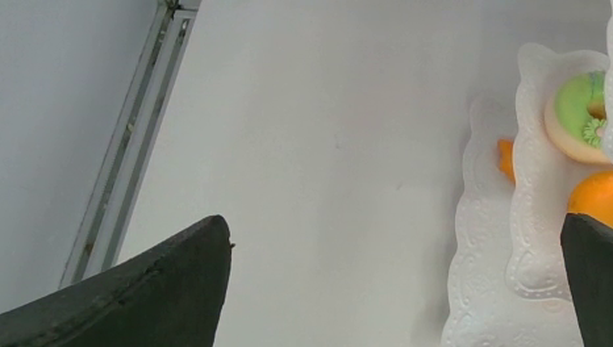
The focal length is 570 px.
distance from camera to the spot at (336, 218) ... 51 centimeters
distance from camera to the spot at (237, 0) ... 64 centimeters
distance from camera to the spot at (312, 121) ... 56 centimeters
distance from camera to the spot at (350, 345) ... 47 centimeters
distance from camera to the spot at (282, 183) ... 54 centimeters
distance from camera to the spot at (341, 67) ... 58 centimeters
